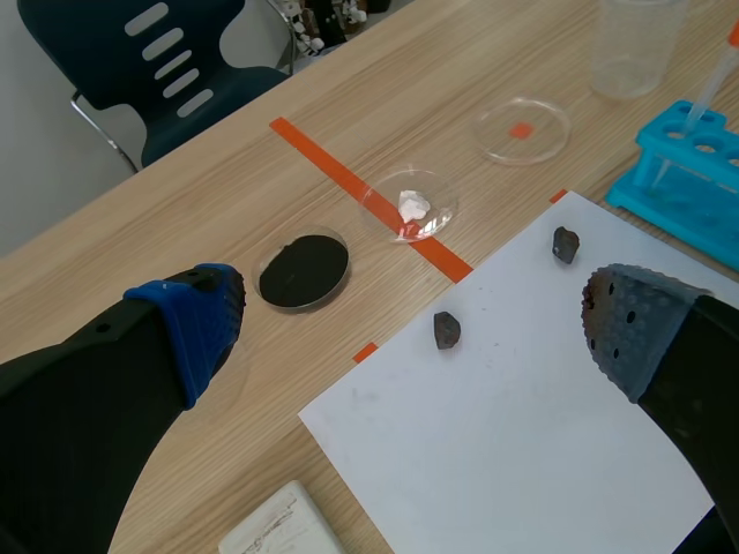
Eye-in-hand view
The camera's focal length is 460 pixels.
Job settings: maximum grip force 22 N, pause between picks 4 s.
What's the distance to the point at [502, 156] from the camera position?
~43.8 cm
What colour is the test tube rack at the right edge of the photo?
The test tube rack is bright blue.
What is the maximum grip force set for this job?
The maximum grip force is set to 22 N.
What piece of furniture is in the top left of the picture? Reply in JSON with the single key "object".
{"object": "chair"}
What's the distance from my viewpoint to the paper at [520, 439]?
~29.5 cm
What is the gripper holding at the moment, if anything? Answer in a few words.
Nothing, it is empty.
I need the actual distance from the point at [464, 507] to the paper at [520, 439], not the on-screen one.
~5.6 cm
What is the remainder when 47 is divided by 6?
The remainder is 5.
